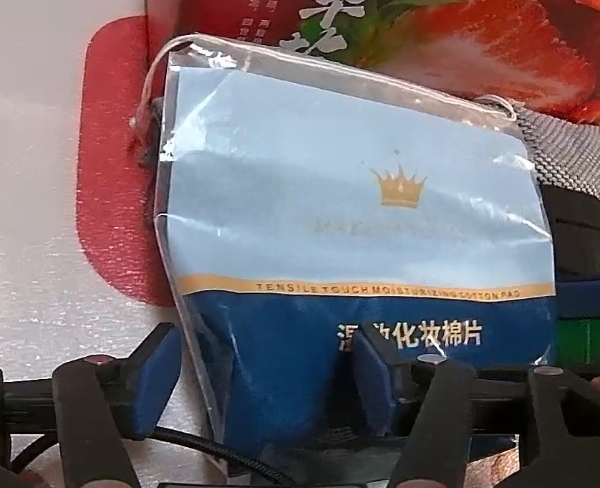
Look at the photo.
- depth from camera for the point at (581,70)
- About 10.4 in.
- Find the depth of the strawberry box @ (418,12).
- About 8.3 in.
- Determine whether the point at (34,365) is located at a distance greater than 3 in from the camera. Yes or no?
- Yes.
